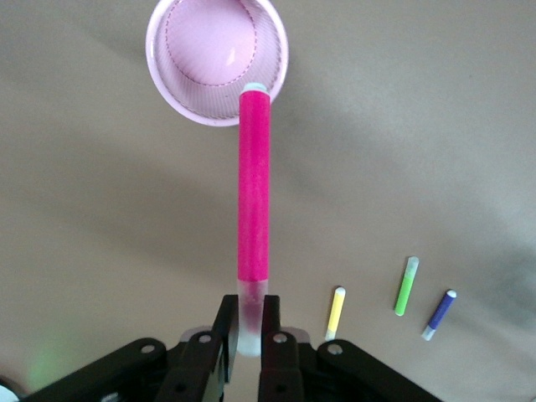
Judging by the image, how wide do you think the pink marker is? Use a full sentence.
The true width of the pink marker is 0.014m.
How long is the pink marker please? Use a full sentence.
The span of the pink marker along its longest direction is 0.129m.
Compute the depth of the pink marker in camera coordinates. Use a full sentence.
The pink marker lies at roughly 0.147m from the camera.
